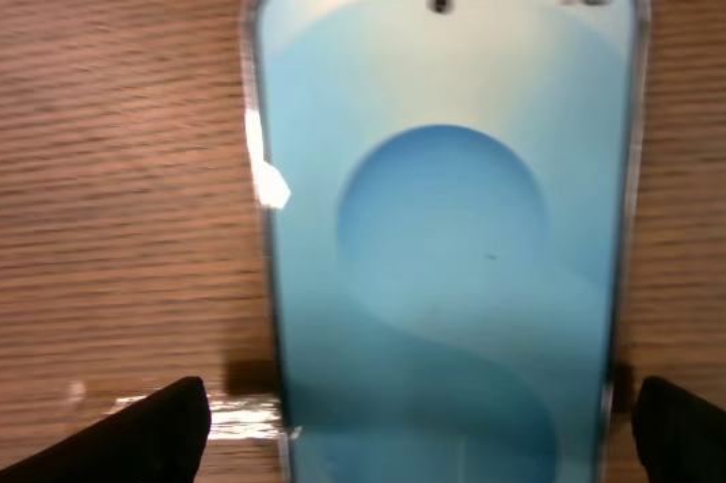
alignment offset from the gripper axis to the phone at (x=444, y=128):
0.2 inches right, 2.2 inches up
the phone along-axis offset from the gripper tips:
0.4 inches
